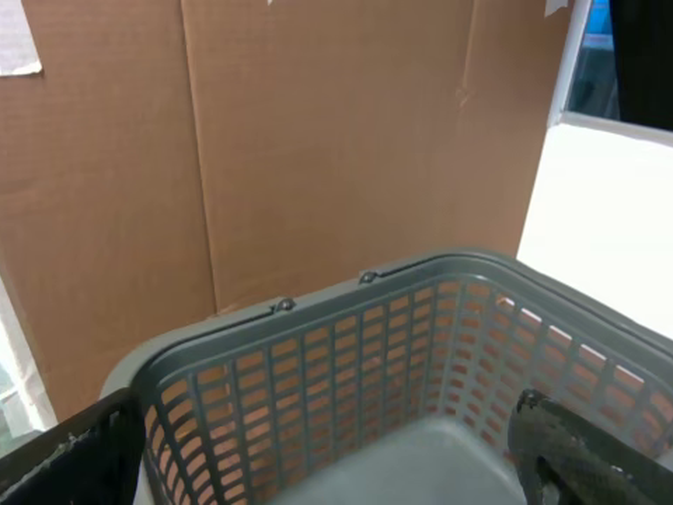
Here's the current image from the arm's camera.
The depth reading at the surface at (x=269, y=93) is 0.466 m.
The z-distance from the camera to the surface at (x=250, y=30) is 0.430 m.
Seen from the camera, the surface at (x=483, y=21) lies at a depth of 0.589 m.
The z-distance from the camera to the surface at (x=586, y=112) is 0.754 m.
